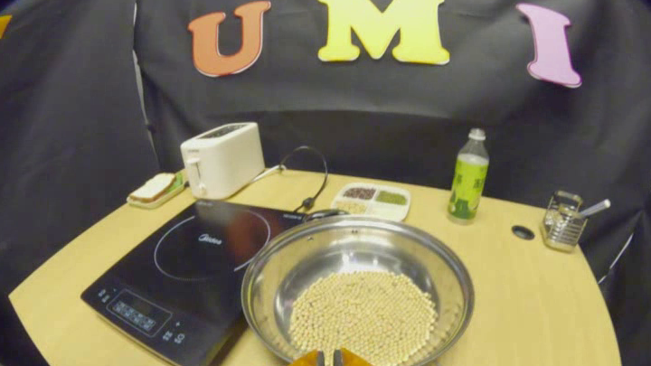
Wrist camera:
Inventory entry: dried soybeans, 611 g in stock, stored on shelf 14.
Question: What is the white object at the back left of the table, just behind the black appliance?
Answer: It is a white toaster.

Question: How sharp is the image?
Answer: Slightly soft and blurry

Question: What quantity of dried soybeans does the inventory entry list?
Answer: 611 g

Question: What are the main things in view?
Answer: Toaster, bread, cooktop, metal bowl, divided tray, bottle, wire basket, letters

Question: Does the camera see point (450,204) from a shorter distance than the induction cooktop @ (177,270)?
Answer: no

